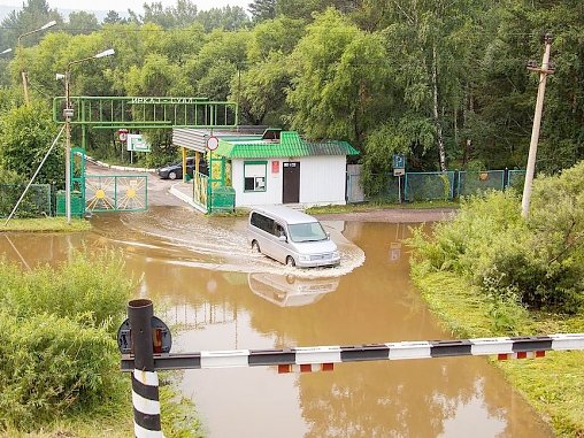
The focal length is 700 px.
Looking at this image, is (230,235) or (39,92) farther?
(39,92)

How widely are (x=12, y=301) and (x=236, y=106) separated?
22.9 m

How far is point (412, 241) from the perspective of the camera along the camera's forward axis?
1941cm

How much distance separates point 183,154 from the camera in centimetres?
3353

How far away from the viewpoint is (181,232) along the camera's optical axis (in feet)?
77.5

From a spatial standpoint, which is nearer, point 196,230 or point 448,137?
point 196,230

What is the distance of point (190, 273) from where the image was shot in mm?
18998

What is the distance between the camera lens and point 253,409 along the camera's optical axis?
10856 millimetres

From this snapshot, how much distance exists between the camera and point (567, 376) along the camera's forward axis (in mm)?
11663

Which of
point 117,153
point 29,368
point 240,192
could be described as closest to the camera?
point 29,368

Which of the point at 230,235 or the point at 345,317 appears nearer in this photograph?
the point at 345,317

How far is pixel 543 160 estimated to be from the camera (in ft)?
99.5

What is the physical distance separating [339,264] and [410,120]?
36.2 feet

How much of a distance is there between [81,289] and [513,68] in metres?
25.8

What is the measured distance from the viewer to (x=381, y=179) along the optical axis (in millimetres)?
29854

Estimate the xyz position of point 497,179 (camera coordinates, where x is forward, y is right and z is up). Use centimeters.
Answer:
(3192, 934, 178)

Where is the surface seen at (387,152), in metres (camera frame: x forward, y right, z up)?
(28.46, 3.90, 2.71)

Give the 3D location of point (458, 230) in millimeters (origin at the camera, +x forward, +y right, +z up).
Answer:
(18326, 4341, -300)

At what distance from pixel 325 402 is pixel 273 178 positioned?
57.9 feet

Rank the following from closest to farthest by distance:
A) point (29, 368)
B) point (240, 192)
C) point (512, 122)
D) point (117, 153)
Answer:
point (29, 368), point (240, 192), point (512, 122), point (117, 153)

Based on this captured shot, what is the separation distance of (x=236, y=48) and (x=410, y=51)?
2065 cm

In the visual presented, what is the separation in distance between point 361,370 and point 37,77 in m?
45.9

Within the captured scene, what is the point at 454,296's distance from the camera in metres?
16.5
